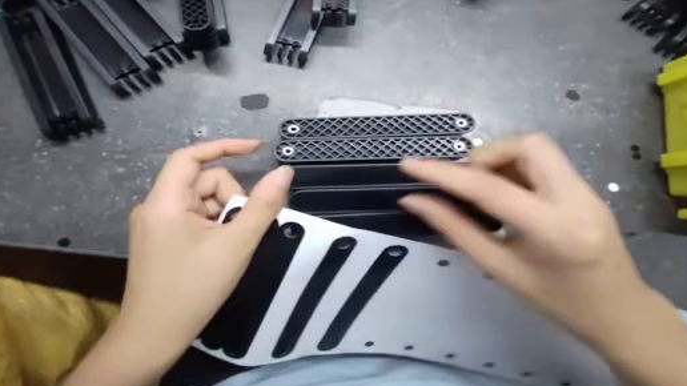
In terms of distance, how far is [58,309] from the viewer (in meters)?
0.422

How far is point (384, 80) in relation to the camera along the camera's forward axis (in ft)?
1.053

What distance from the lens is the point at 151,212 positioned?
0.226 m

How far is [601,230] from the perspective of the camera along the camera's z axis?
0.191 meters

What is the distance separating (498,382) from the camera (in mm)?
378

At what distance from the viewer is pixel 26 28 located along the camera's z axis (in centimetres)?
29.2

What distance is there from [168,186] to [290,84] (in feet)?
0.476

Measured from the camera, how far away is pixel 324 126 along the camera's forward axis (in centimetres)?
28.0

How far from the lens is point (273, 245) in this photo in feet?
0.880

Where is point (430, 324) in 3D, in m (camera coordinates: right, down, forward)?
(0.066, 0.127, 0.361)

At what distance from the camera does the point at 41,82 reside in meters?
0.293

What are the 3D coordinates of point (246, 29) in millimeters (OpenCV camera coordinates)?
(-79, -174, 314)

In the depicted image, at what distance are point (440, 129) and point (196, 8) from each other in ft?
0.653

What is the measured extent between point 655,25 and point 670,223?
8.62 inches

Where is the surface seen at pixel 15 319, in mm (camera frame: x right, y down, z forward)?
(-272, 133, 386)
